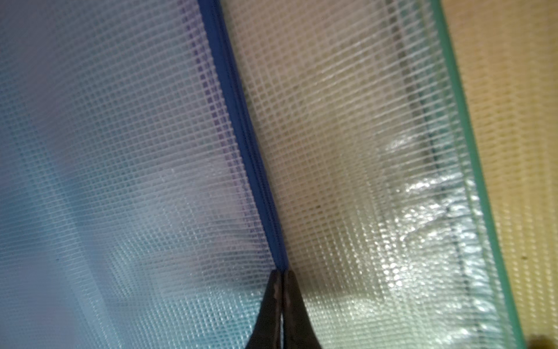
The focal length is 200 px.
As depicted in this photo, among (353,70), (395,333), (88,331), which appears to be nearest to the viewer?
(353,70)

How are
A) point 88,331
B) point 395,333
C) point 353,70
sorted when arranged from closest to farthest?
point 353,70, point 395,333, point 88,331

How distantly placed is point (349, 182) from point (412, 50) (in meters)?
0.048

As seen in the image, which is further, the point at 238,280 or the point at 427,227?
the point at 238,280

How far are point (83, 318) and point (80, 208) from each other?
67 millimetres

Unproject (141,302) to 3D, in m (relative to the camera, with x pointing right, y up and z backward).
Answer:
(-0.077, -0.069, -0.109)

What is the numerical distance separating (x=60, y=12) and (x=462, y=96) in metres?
0.164

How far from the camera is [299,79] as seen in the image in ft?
0.247

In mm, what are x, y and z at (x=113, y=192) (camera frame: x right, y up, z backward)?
(-82, -10, -96)

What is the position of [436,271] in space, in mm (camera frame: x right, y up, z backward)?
(65, -38, -80)

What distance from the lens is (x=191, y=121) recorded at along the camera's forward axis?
8.5cm

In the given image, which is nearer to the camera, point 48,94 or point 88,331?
point 48,94

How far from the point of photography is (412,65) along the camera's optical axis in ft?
0.221

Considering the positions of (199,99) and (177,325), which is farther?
(177,325)

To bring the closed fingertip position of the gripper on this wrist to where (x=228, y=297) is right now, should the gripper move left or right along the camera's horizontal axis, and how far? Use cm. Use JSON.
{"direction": "left", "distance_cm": 2.6}

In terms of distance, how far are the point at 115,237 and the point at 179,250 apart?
0.035 meters

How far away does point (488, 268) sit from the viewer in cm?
7.5

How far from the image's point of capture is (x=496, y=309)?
0.255 feet

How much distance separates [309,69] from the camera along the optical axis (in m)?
0.074

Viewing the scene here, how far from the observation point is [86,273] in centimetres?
10.9

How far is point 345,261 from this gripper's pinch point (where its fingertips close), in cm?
3.3

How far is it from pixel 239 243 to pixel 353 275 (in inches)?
2.18

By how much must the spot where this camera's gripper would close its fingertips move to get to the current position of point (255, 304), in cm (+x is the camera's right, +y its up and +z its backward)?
(-1.2, -1.4, -0.6)

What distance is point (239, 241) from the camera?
0.096 meters

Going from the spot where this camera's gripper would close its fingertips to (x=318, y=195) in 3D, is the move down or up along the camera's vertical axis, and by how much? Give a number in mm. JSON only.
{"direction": "up", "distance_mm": 41}

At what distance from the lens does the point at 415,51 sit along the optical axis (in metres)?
0.066

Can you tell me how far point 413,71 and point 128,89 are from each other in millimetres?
114
